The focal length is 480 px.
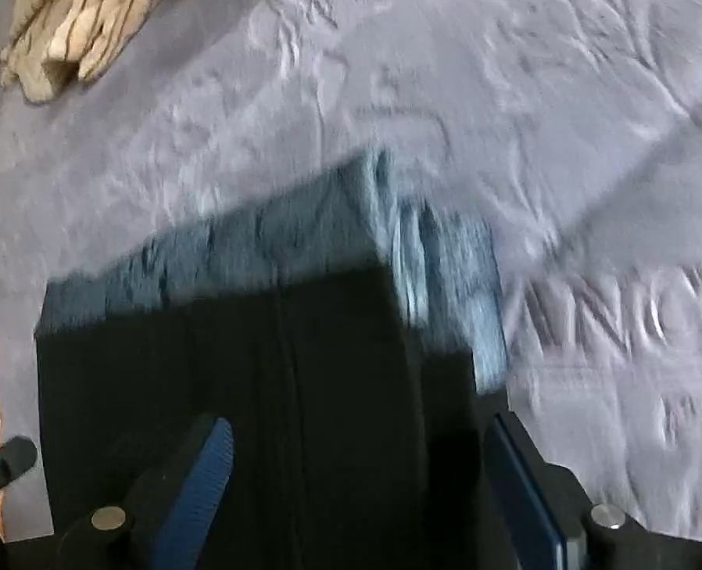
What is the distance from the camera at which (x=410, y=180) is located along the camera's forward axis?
0.607 ft

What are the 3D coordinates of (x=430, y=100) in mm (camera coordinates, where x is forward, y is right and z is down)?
(175, 30, -71)

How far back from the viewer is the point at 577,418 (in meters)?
0.149

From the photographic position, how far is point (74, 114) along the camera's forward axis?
1.251 feet

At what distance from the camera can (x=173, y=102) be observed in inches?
11.23

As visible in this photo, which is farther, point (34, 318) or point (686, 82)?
point (34, 318)

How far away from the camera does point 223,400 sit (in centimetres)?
17.1

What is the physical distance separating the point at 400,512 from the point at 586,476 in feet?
0.235

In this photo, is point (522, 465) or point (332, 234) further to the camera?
point (332, 234)

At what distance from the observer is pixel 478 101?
0.546 feet

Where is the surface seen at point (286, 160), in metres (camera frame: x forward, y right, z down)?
(0.214, -0.030, -0.057)

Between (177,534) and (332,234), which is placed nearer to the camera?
(177,534)

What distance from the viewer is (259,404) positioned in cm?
15.8

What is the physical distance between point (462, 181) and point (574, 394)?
88mm

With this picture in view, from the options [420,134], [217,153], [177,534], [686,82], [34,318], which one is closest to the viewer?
[177,534]

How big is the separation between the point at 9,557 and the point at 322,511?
9.4cm

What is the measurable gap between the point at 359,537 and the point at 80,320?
18.1 centimetres

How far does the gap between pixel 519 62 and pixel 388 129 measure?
0.193 feet

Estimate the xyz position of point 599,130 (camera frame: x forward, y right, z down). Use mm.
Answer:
(149, 89, -56)

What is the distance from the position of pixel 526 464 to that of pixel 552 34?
0.147 m

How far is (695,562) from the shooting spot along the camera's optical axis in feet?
0.190

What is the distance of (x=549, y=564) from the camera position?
6.6cm

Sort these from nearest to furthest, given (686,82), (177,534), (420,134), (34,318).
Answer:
(177,534) < (686,82) < (420,134) < (34,318)
